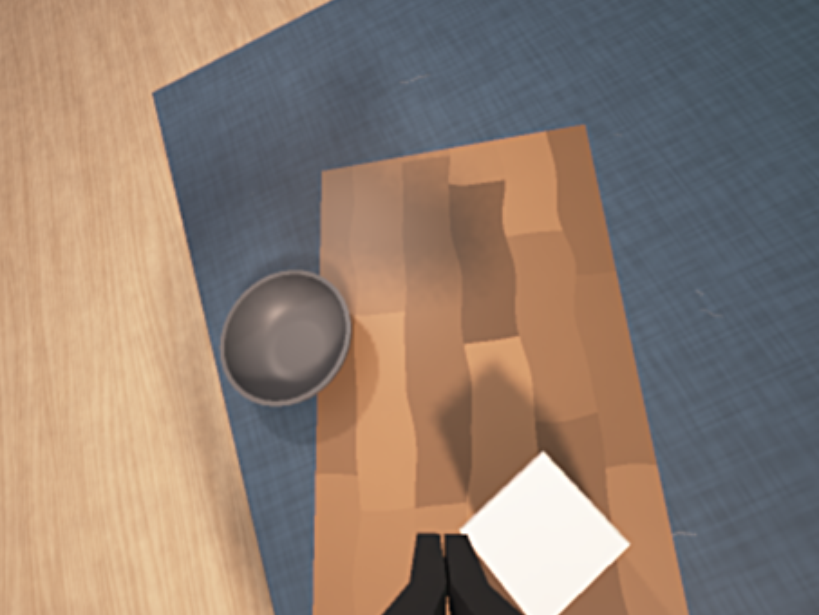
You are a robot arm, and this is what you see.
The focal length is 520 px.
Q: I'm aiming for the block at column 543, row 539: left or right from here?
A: Right.
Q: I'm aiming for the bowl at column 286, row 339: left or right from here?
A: Left.
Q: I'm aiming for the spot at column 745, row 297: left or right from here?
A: Right.
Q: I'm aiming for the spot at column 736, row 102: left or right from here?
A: Right.
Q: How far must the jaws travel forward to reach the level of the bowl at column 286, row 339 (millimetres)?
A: 245 mm.
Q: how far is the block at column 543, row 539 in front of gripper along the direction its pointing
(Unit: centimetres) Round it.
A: 10 cm.
